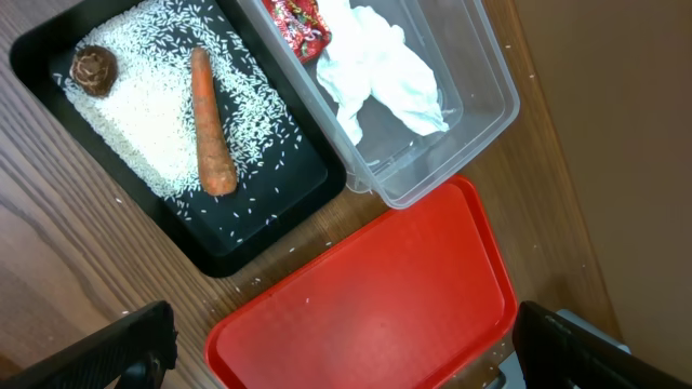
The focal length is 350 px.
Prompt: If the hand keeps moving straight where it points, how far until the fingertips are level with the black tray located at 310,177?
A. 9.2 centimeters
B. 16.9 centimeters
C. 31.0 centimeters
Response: C. 31.0 centimeters

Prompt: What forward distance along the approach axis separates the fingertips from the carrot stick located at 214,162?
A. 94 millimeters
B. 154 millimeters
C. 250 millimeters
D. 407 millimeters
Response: C. 250 millimeters

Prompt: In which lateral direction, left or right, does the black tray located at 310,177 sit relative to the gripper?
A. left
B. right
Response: A. left

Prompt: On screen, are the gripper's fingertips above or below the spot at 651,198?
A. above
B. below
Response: B. below

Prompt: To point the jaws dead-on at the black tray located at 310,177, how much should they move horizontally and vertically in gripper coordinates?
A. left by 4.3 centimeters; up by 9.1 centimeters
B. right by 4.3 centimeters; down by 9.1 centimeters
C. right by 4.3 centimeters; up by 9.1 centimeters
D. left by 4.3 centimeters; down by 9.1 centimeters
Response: D. left by 4.3 centimeters; down by 9.1 centimeters

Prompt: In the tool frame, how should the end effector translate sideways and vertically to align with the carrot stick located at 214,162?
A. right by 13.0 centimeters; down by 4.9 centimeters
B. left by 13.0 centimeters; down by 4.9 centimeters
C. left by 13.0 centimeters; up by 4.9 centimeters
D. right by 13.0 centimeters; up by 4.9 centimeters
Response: B. left by 13.0 centimeters; down by 4.9 centimeters

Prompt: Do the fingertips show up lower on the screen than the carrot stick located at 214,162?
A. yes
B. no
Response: A. yes

